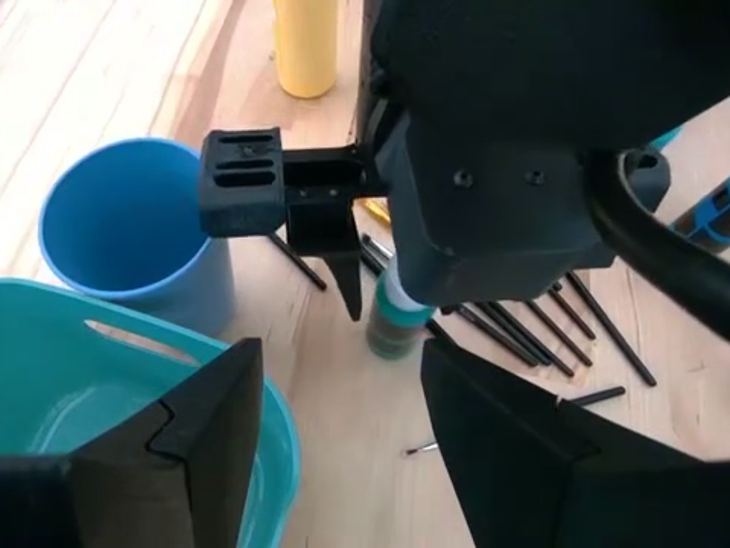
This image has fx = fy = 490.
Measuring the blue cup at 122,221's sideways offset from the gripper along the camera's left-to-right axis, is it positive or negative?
negative

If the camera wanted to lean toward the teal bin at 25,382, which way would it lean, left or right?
left

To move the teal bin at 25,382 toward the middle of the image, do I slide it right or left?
right

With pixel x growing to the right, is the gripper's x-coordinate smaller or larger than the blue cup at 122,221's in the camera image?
larger

